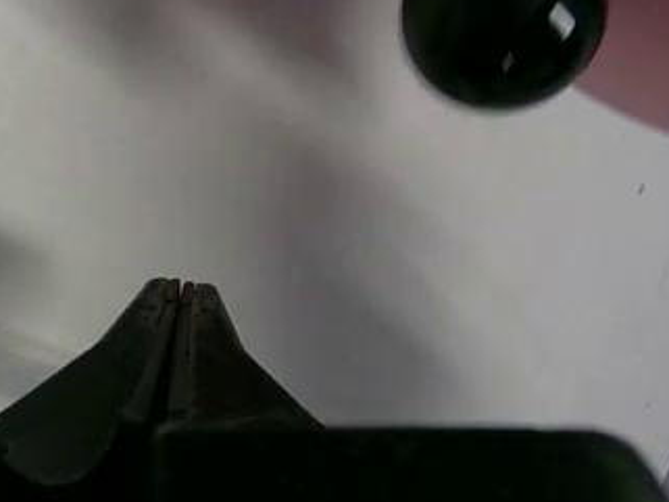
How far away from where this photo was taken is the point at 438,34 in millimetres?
125

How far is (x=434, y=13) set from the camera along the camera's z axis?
12.4 cm

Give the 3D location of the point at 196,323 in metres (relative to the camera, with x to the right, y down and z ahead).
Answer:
(-0.020, 0.010, 0.117)

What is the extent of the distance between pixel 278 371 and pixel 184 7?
127 millimetres

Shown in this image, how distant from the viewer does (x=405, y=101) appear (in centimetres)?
26.9

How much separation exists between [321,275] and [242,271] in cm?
3.8

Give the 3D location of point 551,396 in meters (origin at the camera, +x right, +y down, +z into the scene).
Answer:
(0.116, 0.079, 0.473)

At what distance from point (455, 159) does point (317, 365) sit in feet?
0.30

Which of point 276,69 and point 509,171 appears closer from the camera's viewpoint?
point 276,69

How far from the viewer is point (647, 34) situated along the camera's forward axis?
14.3 cm

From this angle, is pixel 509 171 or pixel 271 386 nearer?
pixel 271 386

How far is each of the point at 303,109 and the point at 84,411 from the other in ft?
0.52

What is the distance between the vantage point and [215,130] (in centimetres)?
20.9

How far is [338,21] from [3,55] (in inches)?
4.09

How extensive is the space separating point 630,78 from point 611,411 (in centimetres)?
44.4

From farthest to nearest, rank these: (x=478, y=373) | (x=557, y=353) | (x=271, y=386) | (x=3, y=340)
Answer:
(x=557, y=353) > (x=478, y=373) > (x=3, y=340) > (x=271, y=386)

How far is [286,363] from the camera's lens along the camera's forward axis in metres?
0.27

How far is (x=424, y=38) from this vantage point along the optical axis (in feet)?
0.41

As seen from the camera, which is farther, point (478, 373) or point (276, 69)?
point (478, 373)

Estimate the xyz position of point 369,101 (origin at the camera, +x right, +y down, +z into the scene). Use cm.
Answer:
(1.0, -4.6, 25.5)

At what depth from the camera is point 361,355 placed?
30.3 centimetres

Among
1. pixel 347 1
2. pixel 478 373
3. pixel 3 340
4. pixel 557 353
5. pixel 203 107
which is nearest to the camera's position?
pixel 3 340

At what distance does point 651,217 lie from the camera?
493 mm
